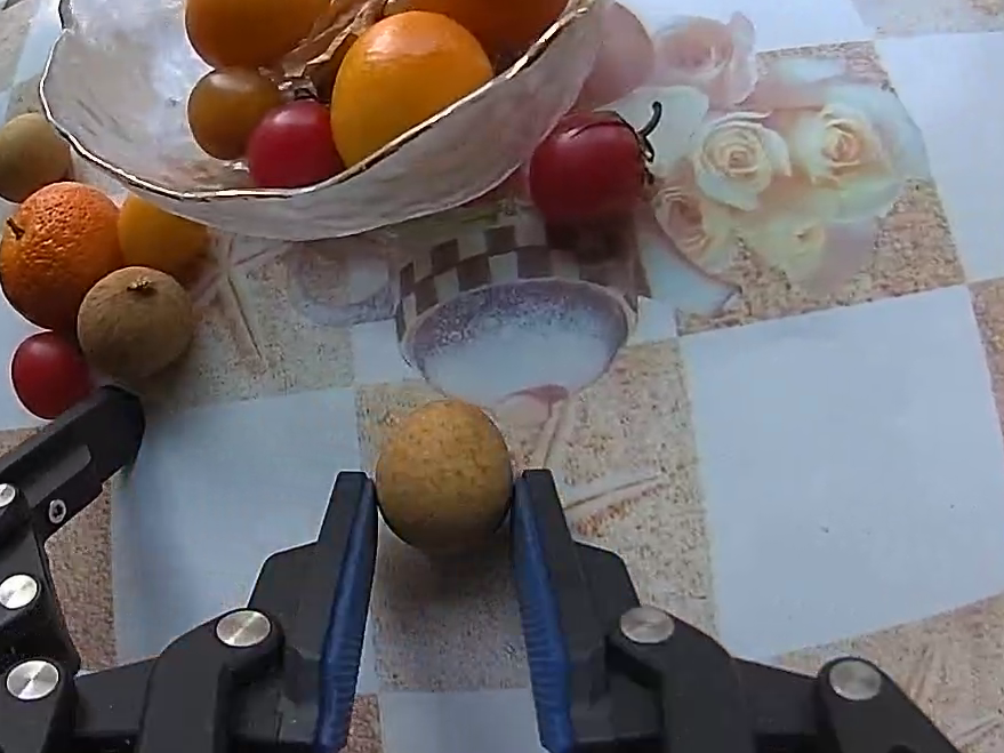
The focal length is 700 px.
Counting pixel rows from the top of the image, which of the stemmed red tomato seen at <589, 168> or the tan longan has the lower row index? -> The stemmed red tomato
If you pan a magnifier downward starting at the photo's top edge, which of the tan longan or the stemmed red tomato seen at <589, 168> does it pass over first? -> The stemmed red tomato
